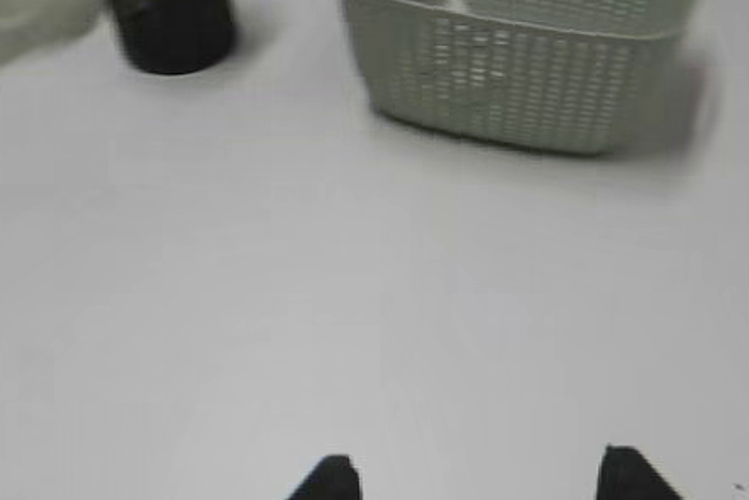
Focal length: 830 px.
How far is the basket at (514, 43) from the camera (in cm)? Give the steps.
Physical size ≈ 17.5 cm
Edges: (356, 61), (673, 61)
Size in pixels = 673 - 356 = 317 px
Distance = focal length * physical size / size in pixels = 830 * 17.5 / 317 = 45.8 cm
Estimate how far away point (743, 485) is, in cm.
37.0
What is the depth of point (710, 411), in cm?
39.3
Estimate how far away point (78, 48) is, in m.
0.55
